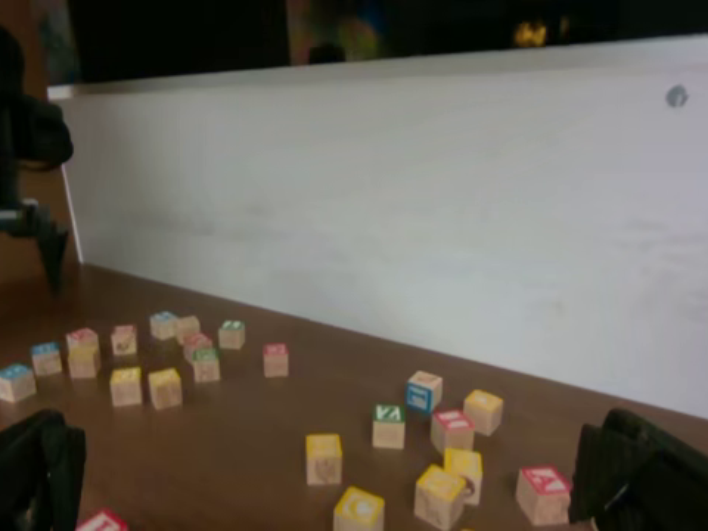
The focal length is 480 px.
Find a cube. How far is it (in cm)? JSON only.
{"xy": [325, 447], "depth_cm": 43.0}
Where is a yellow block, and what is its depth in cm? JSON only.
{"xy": [443, 484], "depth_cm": 38.4}
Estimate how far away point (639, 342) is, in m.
0.543
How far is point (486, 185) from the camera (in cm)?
59.1
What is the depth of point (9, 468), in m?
0.071
